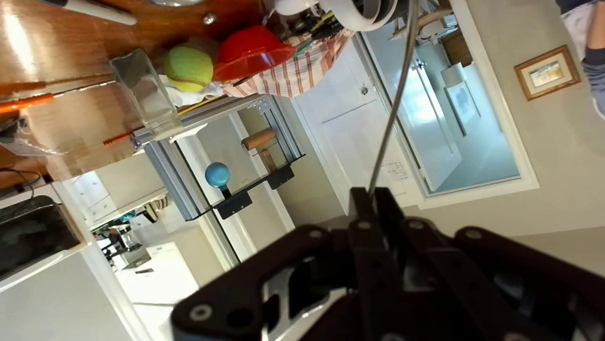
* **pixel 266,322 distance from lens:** 93mm
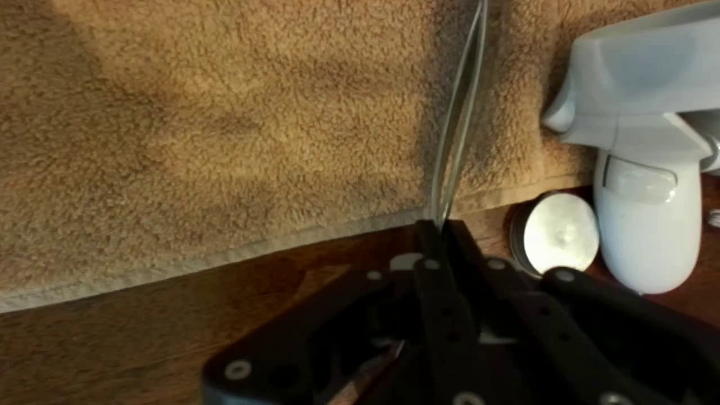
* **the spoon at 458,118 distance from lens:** 184mm
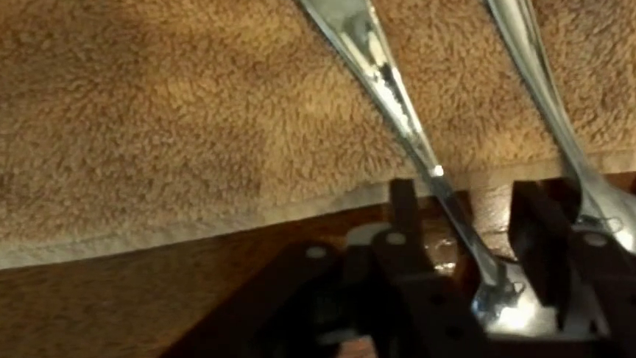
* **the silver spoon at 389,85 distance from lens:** 177mm
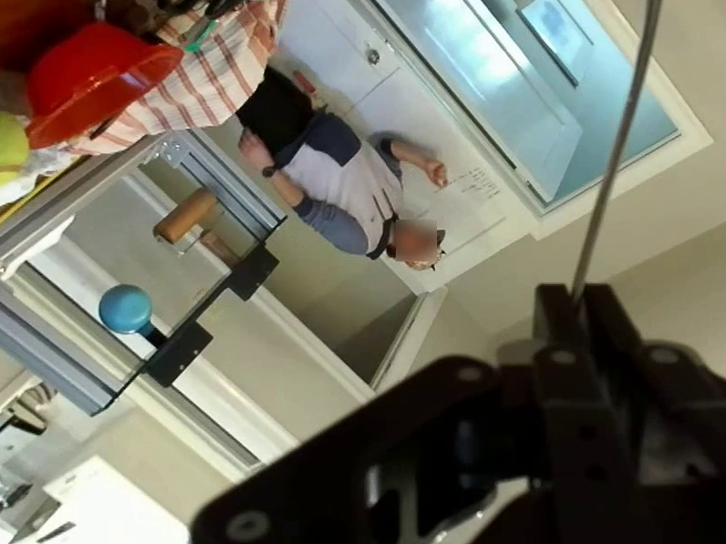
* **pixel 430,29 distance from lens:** 3331mm
